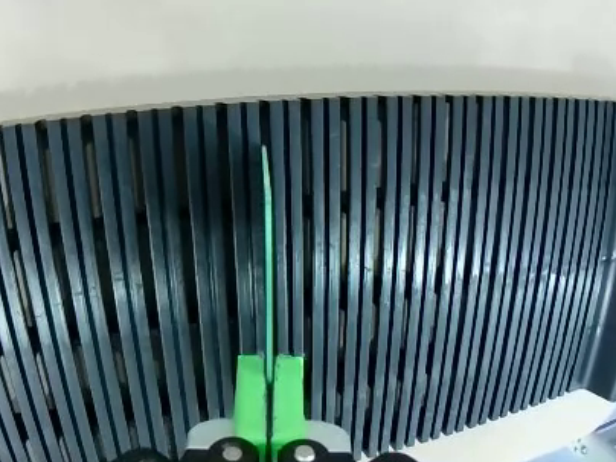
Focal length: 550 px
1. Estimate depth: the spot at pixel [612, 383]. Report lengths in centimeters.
about 29.7 cm
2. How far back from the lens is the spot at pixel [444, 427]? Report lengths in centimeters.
about 28.3 cm
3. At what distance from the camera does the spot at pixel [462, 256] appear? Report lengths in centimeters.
about 24.6 cm
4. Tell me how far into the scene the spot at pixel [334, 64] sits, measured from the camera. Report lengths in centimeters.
about 22.3 cm
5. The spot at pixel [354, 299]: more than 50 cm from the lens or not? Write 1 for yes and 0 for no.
0
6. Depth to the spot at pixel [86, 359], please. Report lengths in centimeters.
about 19.9 cm
